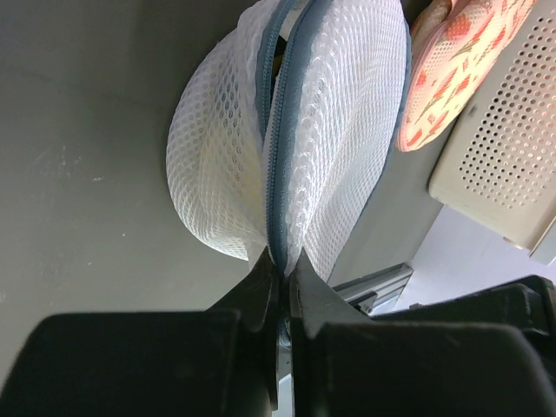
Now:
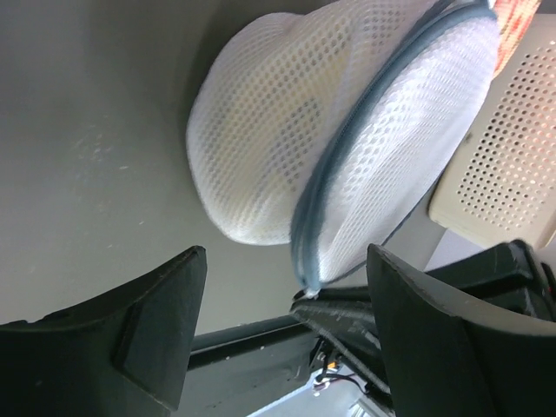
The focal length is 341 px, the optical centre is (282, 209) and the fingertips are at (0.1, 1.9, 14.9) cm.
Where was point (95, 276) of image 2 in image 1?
[75, 296]
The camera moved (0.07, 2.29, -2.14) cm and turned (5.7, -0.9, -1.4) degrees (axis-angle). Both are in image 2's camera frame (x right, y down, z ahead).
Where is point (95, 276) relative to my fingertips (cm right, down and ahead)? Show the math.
In image 1: (75, 296)
Lens distortion: small
Without the rotation = (75, 296) rotated by (-5.7, 0.9, 1.4) degrees = (74, 327)
Disparity in y = 327 - 276 = 51 px
Pixels from centre = 327 - 209 = 118 px
Depth = (focal length * move down - pixels from centre * move ahead) / disparity = (341 * 2.29 - 118 * (-2.14)) / 51 = (780.89 - (-252.52)) / 51 = 1033.41 / 51 = 20.3 cm
Right of the camera ≈ -11.3 cm
Down from the camera ≈ 4.1 cm
From the fingertips = (right, down, depth) - fingertips = (-11.3, 4.1, 20.3) - (0.1, 1.9, 14.9) = (-11.4, 2.2, 5.4) cm
Would the fingertips close on that exact spot? no
